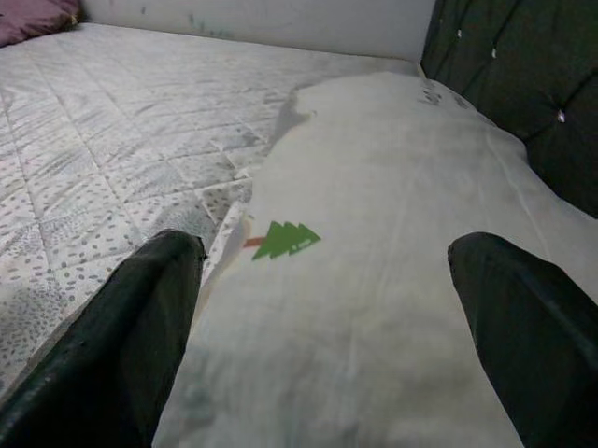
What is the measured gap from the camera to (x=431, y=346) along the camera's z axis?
8.38 inches

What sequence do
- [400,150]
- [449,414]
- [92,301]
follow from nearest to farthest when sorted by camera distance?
[92,301] < [449,414] < [400,150]

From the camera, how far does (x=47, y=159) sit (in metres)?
0.60

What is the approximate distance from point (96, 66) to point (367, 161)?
3.234ft

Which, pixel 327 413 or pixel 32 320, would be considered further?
pixel 32 320

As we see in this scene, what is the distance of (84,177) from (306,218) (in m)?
0.43

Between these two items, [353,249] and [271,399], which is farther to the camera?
[353,249]

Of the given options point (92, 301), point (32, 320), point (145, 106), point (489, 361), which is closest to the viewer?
point (92, 301)

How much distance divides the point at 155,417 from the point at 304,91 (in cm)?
55.2

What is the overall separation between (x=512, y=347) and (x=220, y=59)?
1.25 meters

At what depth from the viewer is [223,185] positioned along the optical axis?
1.925 feet

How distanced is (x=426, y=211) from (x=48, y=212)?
1.552 ft

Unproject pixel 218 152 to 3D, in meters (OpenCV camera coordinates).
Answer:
(-0.143, -0.122, 0.668)

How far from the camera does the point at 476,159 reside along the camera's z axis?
12.78 inches

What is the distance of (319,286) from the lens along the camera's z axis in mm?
241

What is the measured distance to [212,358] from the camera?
0.790 ft

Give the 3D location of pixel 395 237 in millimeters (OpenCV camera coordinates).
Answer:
(64, 11, 255)

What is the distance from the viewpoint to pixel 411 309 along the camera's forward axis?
223 mm

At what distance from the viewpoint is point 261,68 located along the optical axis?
3.673 ft

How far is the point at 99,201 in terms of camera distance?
0.52m

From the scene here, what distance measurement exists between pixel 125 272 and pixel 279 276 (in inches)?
7.21

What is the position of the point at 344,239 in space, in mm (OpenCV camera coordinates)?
(31, 12, 261)

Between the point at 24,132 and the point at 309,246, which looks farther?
the point at 24,132
